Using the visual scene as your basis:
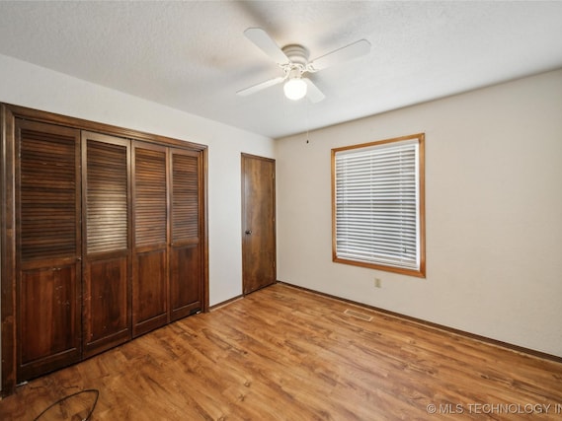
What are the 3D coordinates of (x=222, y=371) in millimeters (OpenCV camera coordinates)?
(-479, 1348, 2003)

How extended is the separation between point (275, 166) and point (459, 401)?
3.59 metres

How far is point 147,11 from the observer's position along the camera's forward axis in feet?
4.61

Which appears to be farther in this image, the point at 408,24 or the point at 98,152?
the point at 98,152

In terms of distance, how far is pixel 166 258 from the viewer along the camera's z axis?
279 cm

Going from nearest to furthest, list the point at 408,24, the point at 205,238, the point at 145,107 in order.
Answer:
the point at 408,24, the point at 145,107, the point at 205,238

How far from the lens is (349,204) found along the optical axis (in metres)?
3.29

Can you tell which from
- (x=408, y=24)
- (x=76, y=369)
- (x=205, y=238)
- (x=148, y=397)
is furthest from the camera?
(x=205, y=238)

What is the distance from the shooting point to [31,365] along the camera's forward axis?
6.44 feet

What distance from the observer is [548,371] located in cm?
181

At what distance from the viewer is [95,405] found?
170cm

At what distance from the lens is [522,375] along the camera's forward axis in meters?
1.79

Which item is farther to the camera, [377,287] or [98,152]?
[377,287]

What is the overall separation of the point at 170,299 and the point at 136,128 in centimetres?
192

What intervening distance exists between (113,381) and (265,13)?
2.86 metres

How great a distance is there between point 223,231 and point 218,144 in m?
1.20

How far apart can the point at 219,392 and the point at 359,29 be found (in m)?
2.71

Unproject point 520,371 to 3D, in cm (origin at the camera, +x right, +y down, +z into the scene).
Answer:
(196, 131, 183)

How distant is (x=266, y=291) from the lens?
3814 millimetres

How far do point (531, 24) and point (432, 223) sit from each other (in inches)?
68.9

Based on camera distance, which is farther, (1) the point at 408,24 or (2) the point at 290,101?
(2) the point at 290,101

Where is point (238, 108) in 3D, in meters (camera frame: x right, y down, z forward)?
(-0.49, -1.20, 2.81)

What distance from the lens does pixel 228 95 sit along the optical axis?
2460 millimetres
